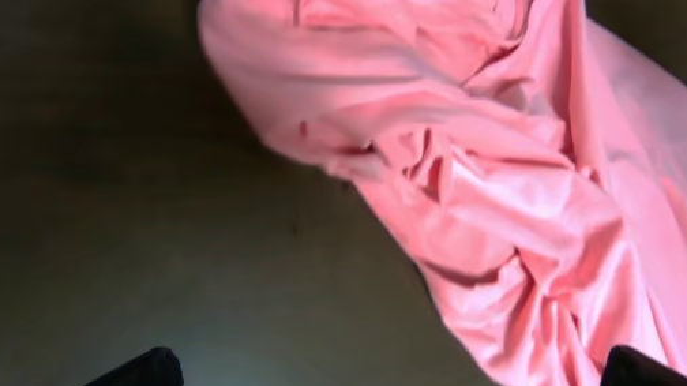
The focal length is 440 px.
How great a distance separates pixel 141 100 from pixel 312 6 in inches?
3.93

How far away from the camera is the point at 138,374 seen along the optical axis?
0.283 feet

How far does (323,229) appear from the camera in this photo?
9.32 inches

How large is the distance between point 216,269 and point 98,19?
0.411ft

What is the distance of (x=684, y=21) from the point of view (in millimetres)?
423

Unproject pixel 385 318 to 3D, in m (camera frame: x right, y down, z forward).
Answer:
(0.023, 0.069, 0.241)

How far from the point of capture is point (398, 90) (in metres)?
0.224

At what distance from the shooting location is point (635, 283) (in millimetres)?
269

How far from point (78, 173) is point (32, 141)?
0.021 meters

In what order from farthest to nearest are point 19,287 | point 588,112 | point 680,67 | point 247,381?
point 680,67
point 588,112
point 247,381
point 19,287

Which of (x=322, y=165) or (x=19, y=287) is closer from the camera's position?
(x=19, y=287)

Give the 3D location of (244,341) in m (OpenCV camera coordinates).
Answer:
(-0.046, 0.070, 0.211)

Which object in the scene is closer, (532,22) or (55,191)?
(55,191)

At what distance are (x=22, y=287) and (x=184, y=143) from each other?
0.087 metres

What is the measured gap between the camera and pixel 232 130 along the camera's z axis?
228 mm

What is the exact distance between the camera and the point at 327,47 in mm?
228

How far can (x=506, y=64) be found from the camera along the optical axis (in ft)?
0.990

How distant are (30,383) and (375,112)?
0.607ft

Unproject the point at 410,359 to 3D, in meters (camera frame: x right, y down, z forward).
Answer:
(0.038, 0.094, 0.243)

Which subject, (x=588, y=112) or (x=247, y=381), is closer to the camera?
(x=247, y=381)

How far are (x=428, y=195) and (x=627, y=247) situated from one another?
0.136 metres

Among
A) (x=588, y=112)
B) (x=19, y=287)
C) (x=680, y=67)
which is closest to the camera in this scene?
(x=19, y=287)

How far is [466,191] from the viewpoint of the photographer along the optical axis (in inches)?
10.05
